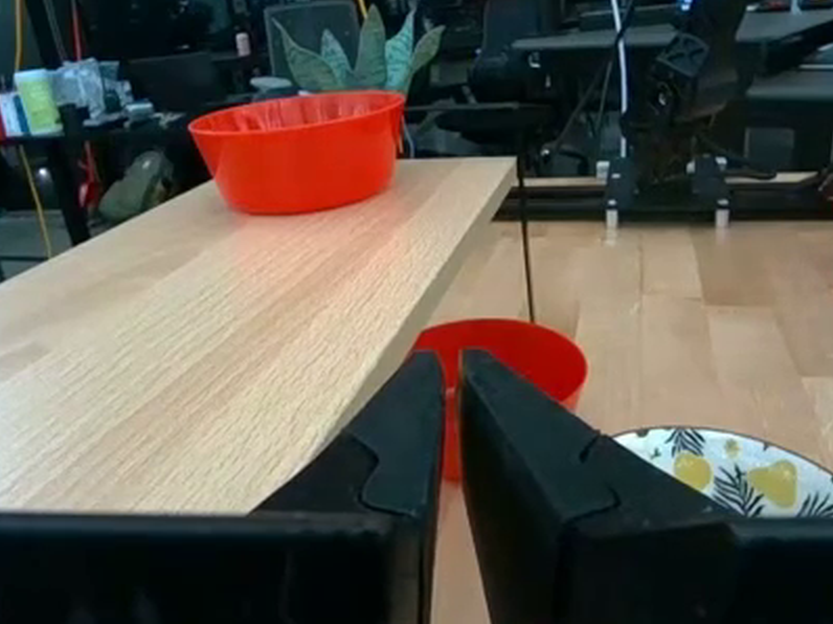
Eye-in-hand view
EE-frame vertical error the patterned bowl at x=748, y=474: 0.13 m down.
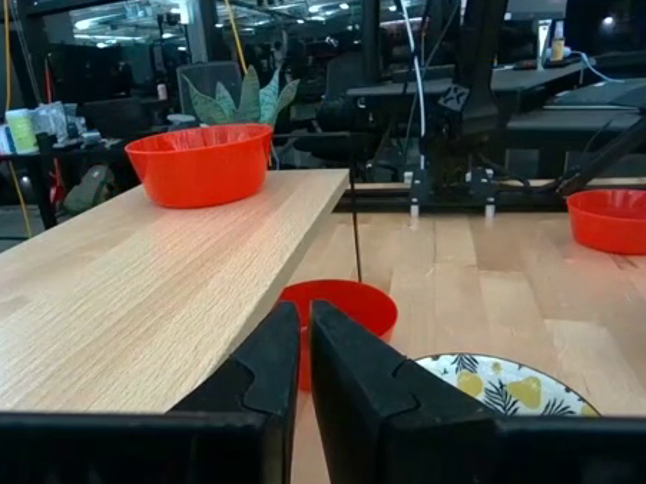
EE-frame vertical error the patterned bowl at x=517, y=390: 0.13 m down.
